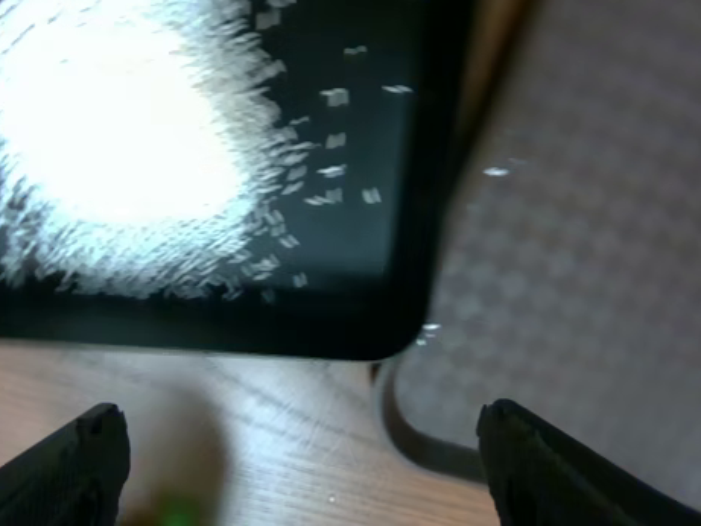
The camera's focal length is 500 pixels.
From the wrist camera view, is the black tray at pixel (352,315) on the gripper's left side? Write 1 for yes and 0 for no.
0
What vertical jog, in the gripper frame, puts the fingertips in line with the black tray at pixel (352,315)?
down 59 millimeters
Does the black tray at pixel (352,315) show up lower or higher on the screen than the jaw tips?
higher
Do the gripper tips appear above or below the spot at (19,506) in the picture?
above
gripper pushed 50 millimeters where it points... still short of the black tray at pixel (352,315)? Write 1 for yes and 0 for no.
1
